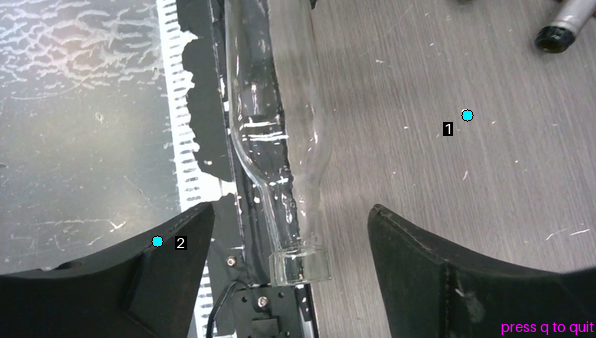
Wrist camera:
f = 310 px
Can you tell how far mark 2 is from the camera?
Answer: About 95 mm.
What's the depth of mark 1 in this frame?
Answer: About 312 mm.
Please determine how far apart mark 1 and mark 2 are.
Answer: About 321 mm.
